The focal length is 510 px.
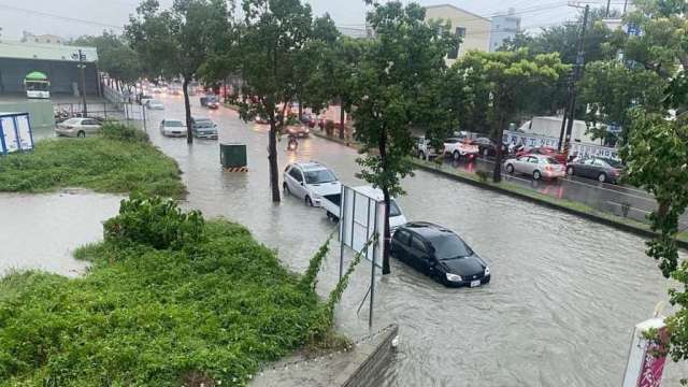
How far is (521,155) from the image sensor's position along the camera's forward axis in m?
31.4

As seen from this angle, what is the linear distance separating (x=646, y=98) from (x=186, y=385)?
21.6 metres

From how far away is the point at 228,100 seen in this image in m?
21.5

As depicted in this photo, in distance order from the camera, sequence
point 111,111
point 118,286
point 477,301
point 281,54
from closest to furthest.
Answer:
point 118,286 → point 477,301 → point 281,54 → point 111,111

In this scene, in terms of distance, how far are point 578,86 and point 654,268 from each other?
53.5 feet

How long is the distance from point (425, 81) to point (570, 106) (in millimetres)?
25025

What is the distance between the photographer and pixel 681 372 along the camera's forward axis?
10.3 m

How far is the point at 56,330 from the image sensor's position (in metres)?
8.34

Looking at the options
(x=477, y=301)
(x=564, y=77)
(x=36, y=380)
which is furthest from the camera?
(x=564, y=77)

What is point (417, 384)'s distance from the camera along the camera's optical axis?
31.4 ft

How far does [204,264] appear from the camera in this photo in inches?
468

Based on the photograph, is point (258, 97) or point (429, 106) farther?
point (258, 97)

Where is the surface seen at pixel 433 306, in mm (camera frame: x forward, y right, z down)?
(12750, 2256, 2850)

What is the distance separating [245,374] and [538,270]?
10.4 m

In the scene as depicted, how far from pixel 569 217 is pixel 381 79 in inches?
488

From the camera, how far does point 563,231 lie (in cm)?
1950

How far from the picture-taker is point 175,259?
39.9ft

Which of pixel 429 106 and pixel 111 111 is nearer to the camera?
pixel 429 106

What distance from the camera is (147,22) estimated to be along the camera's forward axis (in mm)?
32469

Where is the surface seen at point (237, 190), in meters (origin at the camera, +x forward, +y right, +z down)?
(23.53, -4.96, -0.12)

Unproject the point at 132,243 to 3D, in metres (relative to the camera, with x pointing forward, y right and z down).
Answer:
(13.25, -5.52, 1.31)

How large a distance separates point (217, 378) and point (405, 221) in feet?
36.5

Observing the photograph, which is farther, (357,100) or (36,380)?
(357,100)
